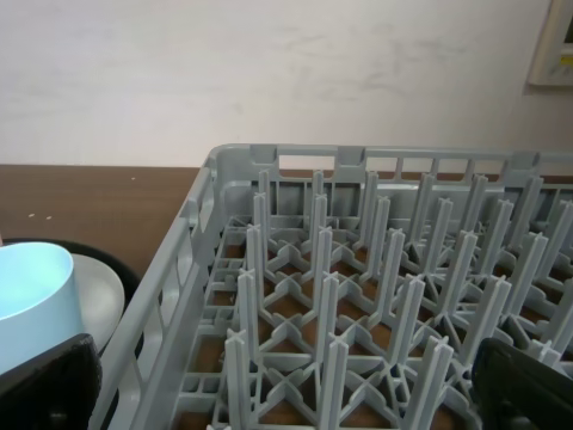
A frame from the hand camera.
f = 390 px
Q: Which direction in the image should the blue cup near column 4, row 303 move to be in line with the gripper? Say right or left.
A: right
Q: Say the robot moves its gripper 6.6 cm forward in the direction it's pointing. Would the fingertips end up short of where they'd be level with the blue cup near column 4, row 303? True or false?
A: true
